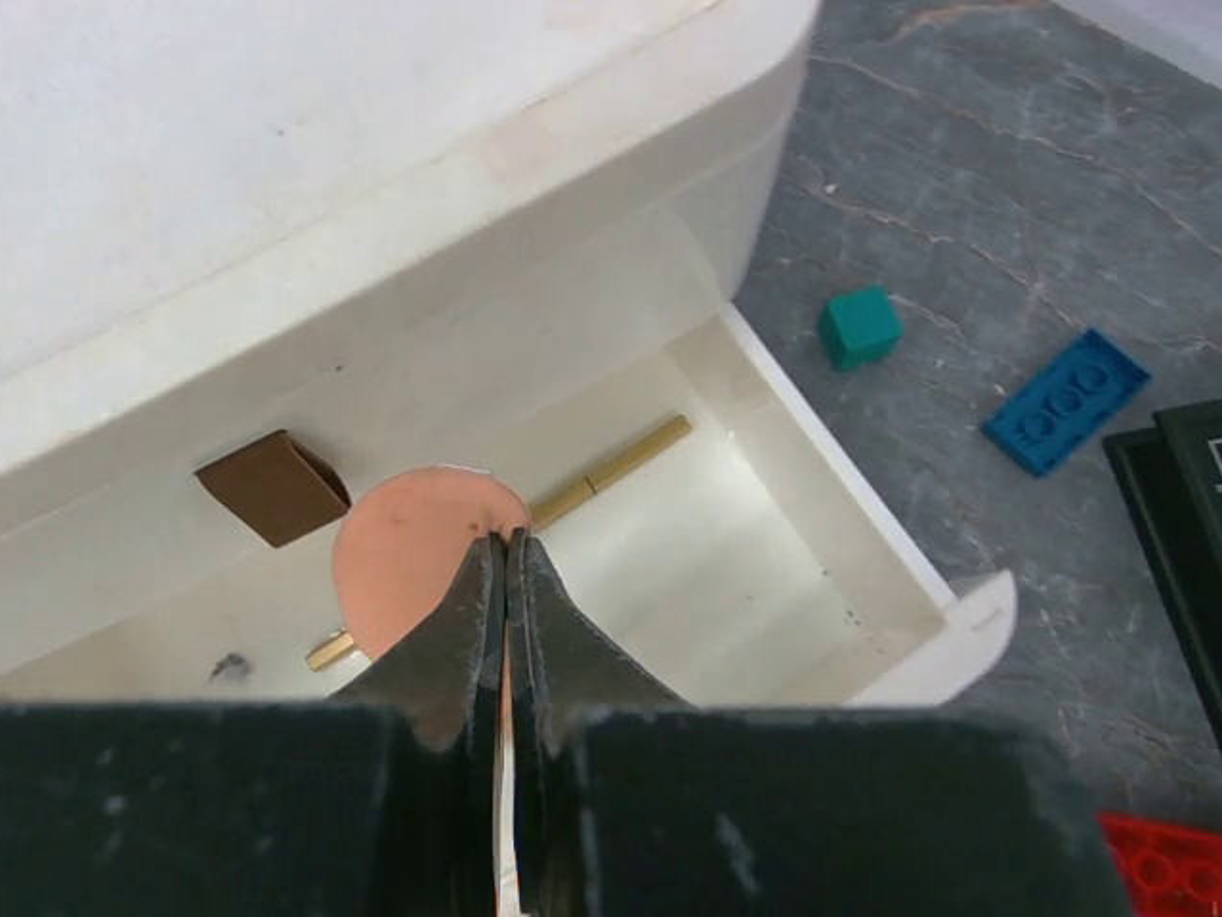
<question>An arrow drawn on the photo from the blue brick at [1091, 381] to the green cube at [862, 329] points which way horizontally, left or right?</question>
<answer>left</answer>
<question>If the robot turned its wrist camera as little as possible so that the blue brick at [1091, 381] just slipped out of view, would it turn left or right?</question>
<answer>left</answer>
